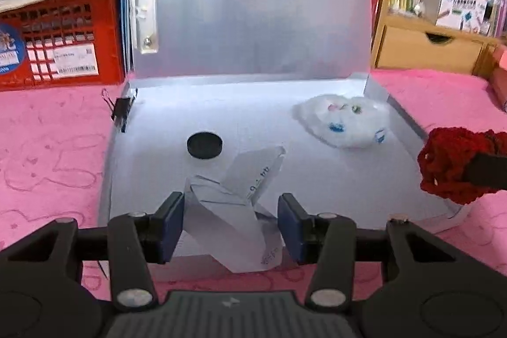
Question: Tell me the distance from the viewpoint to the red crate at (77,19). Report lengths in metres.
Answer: 0.361 m.

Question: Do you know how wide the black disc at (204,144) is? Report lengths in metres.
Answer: 0.033 m.

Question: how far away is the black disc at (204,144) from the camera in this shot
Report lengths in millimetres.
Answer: 309 mm.

